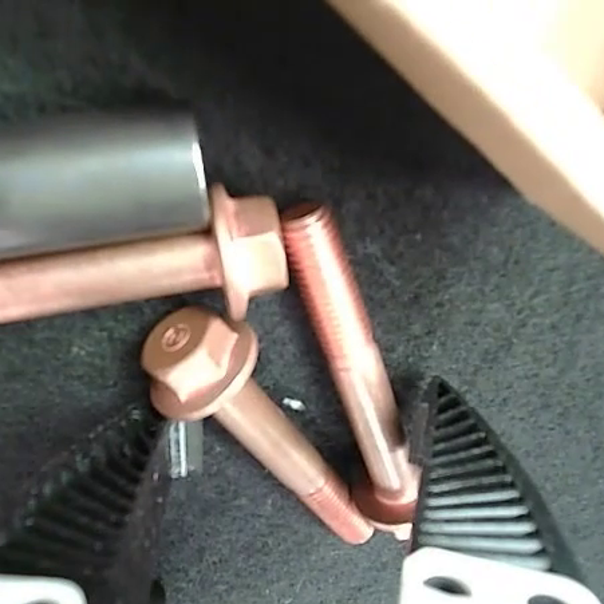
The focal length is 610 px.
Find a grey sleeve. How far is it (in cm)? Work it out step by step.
Location: (63, 181)
Edges: (57, 116), (76, 247)
Apparent size = sqrt((76 - 57)**2 + (247 - 116)**2) = 132 px
Physical size ~ 2.0 cm
Distance = focal length * physical size / apparent size = 610 * 2.0 / 132 = 9.2 cm
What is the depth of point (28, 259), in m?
0.10
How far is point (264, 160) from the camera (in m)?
0.11
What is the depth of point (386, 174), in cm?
11.6
